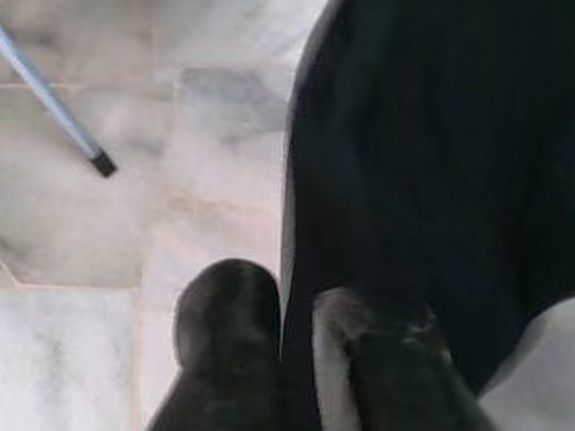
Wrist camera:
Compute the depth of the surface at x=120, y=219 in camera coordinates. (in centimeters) 83.0 cm.
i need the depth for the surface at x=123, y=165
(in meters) 0.863 m.
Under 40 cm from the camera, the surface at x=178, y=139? No.
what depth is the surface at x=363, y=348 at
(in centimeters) 7.0 cm.
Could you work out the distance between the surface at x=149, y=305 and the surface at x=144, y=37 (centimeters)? 40.2 cm.
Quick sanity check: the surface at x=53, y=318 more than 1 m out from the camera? No.
